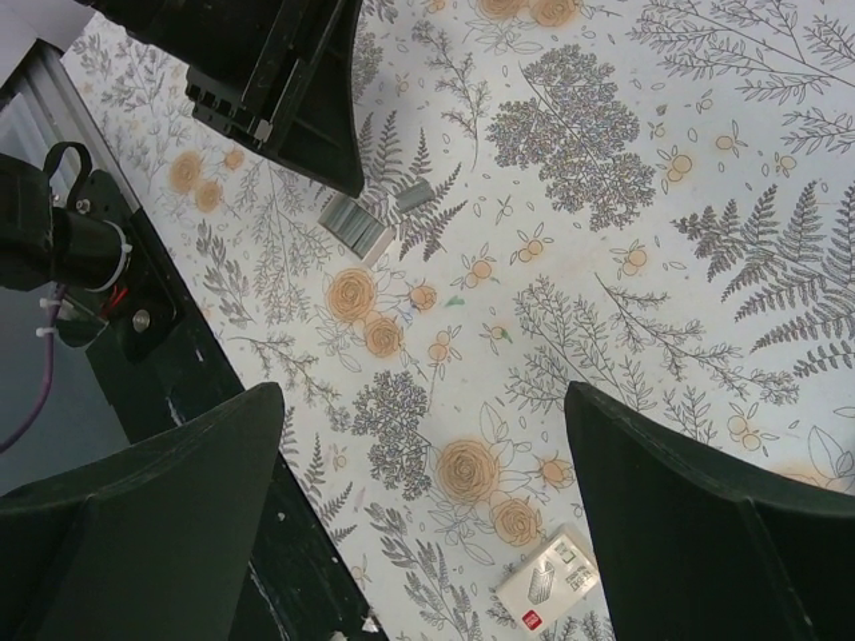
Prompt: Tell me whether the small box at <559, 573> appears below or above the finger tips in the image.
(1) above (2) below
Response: 2

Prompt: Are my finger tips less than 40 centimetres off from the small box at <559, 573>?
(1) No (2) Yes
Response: 2

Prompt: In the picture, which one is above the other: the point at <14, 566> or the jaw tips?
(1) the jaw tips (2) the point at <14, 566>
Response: 1

